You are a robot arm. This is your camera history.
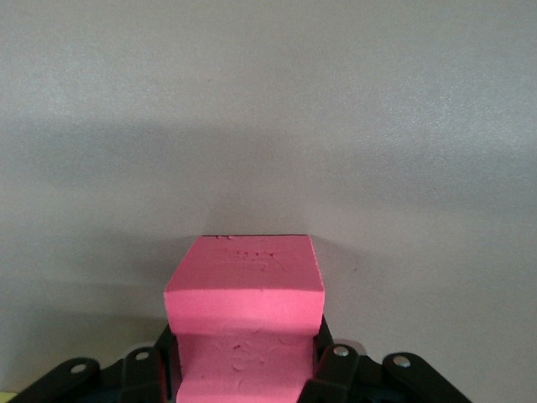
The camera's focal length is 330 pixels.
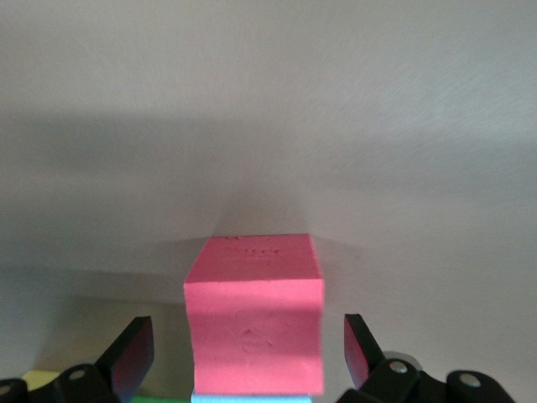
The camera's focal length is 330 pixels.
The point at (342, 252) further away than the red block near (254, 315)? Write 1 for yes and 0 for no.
1
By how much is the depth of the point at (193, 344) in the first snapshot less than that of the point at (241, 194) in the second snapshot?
6.4 cm.
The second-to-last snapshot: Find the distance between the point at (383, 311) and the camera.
18.5 cm.
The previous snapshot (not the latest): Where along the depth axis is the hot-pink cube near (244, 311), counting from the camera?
12.3 cm.
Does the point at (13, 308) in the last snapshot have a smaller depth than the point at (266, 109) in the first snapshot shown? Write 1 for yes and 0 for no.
0
